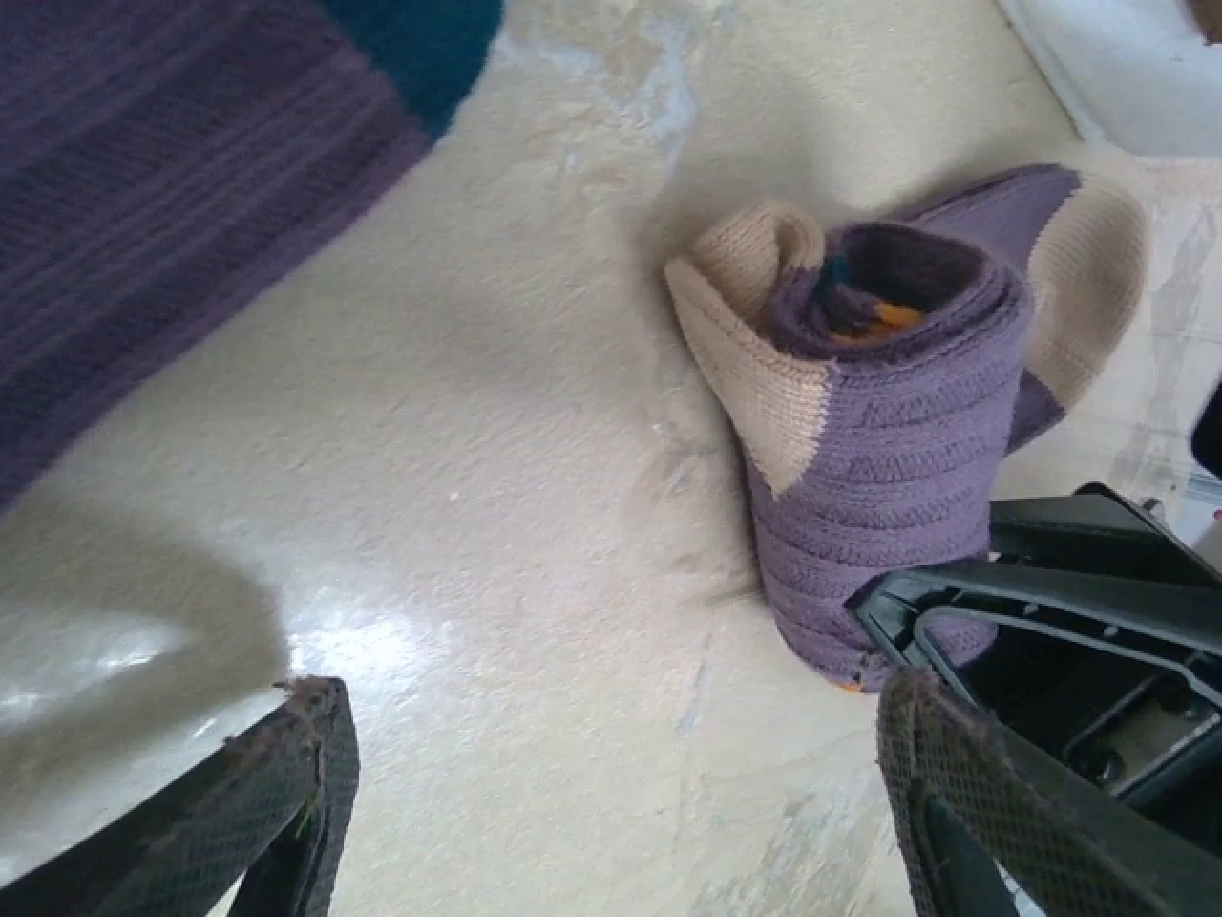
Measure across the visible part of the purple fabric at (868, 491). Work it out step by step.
True span ≈ 9.7 cm
Opposite edges: (834, 681), (916, 230)
Span in the image = √((916 - 834)² + (681 - 230)²) = 458 px
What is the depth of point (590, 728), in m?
0.151
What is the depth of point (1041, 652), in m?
0.172
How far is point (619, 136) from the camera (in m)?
0.116
